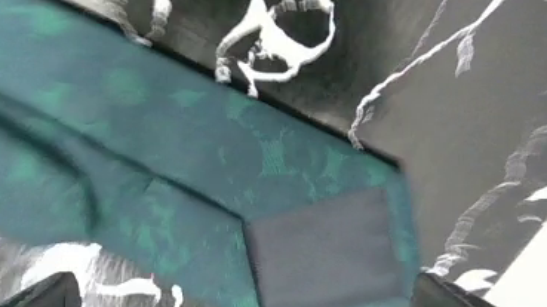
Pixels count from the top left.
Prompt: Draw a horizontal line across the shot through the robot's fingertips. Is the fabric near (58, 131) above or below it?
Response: In the shot, the fabric near (58, 131) is above the robot's fingertips.

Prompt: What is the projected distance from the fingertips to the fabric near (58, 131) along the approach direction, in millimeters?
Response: Looking down the gripper's axis, the fingertips are behind the fabric near (58, 131) by 56 millimeters.

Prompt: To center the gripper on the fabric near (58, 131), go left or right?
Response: The side of the gripper that the fabric near (58, 131) is on is the left.

